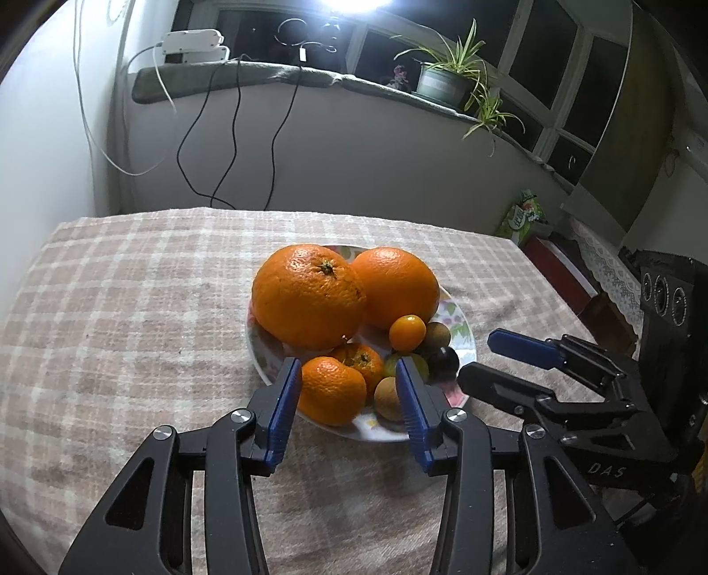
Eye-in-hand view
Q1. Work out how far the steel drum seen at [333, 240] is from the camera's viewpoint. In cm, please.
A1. This photo doesn't show any steel drum.

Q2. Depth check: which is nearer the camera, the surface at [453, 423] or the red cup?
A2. I can't see the red cup here.

Q3. How much distance separates the camera from the mandarin seen at [332, 389] in cm?
A3. 12.1 cm

Q4. Locate the potted plant and estimate the distance from the camera (cm).
A4. [443, 84], 51.3 cm

Q5. Point to the table.
A5. [133, 310]

